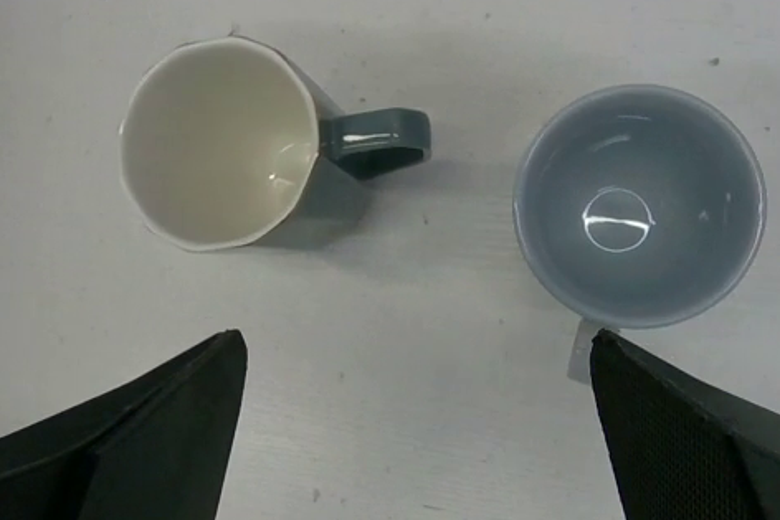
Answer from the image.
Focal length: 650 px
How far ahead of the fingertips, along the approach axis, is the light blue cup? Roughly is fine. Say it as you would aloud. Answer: Twelve centimetres.
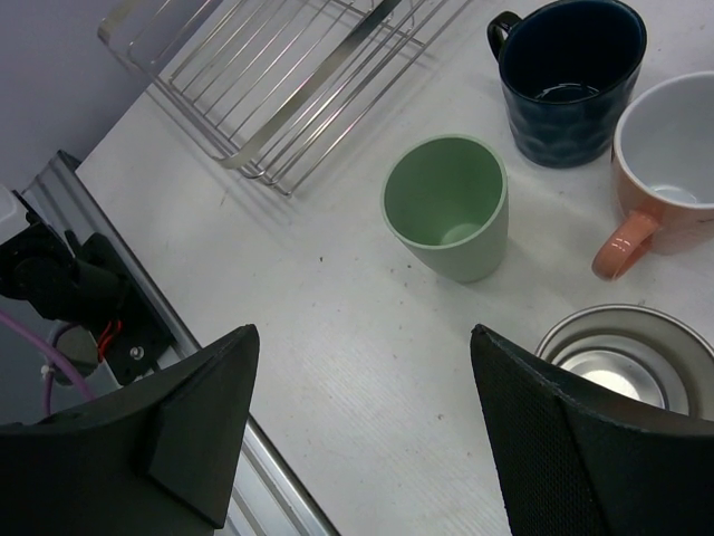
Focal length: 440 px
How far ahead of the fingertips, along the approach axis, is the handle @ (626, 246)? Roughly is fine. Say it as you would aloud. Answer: Eight centimetres.
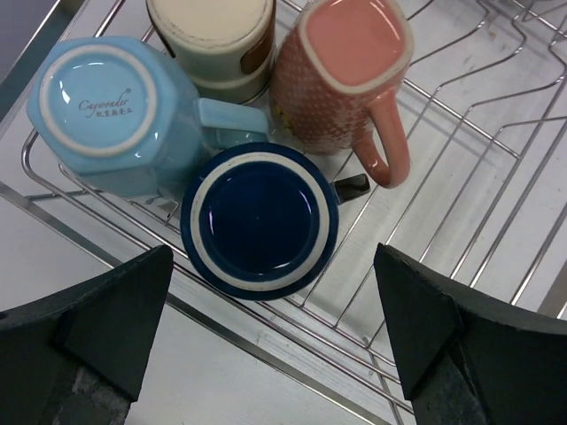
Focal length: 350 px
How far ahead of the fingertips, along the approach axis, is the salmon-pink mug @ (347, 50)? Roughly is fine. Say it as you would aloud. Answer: Eight centimetres.
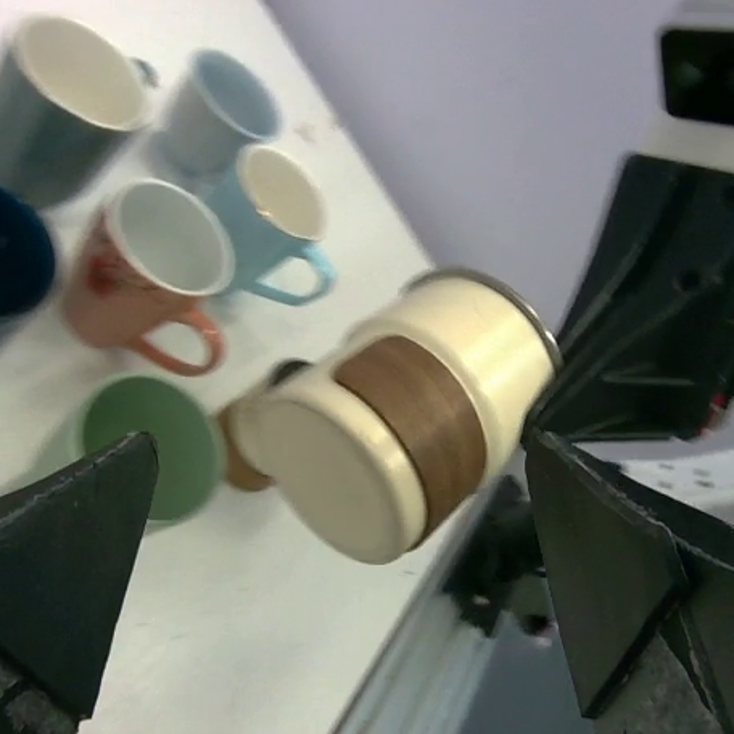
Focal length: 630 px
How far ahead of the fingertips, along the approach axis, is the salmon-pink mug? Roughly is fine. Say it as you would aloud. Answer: Twenty-five centimetres.
